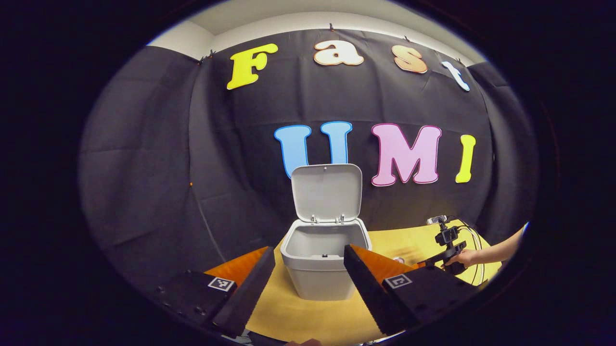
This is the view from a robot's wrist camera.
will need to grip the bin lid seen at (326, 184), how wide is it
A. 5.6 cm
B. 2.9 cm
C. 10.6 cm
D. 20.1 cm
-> D. 20.1 cm
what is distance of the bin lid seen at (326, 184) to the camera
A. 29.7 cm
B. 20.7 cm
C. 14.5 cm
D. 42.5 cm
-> D. 42.5 cm
